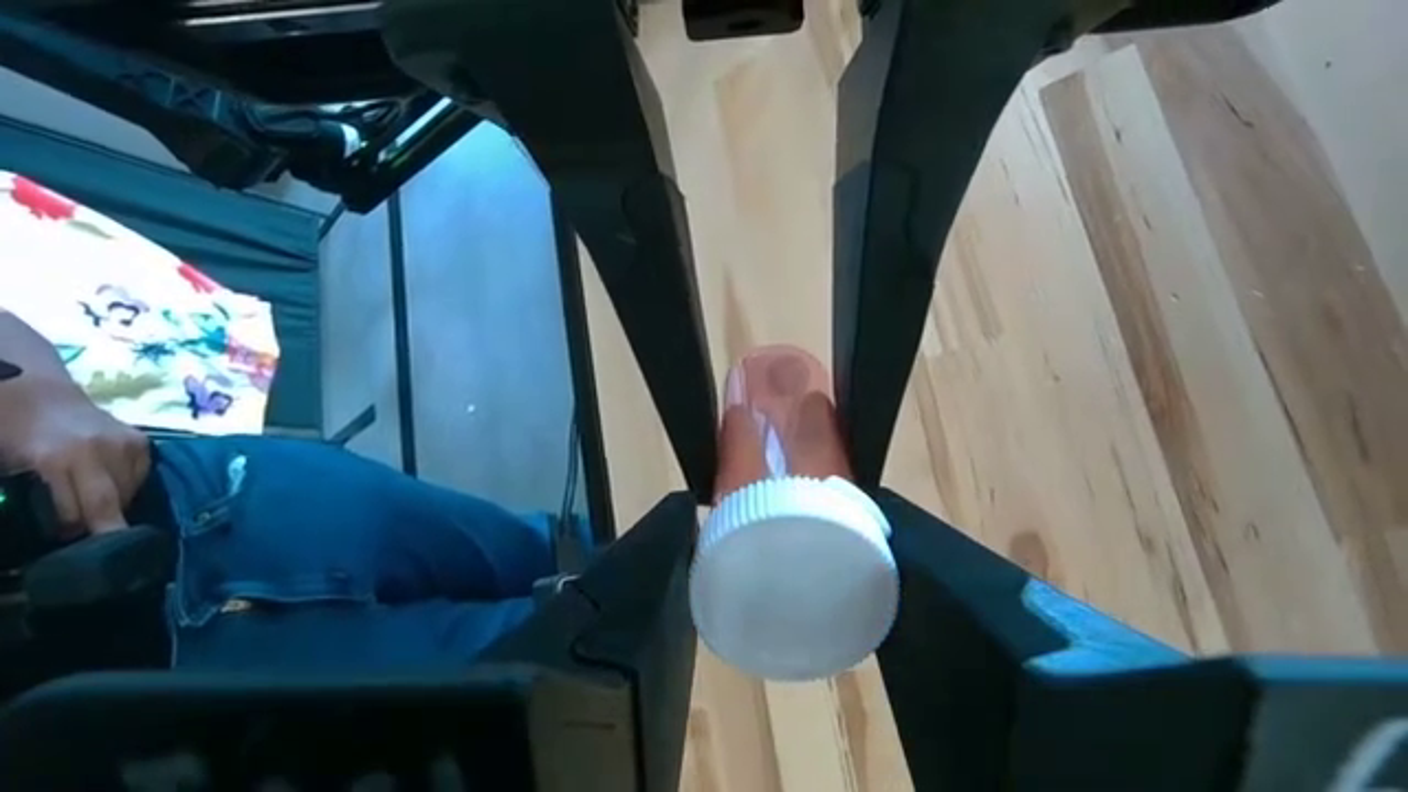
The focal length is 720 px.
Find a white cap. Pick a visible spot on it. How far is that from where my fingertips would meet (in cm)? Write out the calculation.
Where the fingertips would meet: at (787, 518), depth ≈ 10.9 cm
White cap: at (795, 575), depth ≈ 8.6 cm
Ahead = object depth − fingertip depth = 8.6 − 10.9 = -2.3 cm
Right of the fingertips ≈ -0.1 cm
Down from the fingertips ≈ 0.3 cm
Distance = √(ahead² + right² + down²) = √((-2.3)² + (-0.1)² + 0.3²) = 2.3 cm
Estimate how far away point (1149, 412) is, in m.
0.306
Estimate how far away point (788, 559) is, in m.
0.085
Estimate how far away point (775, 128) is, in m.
0.439
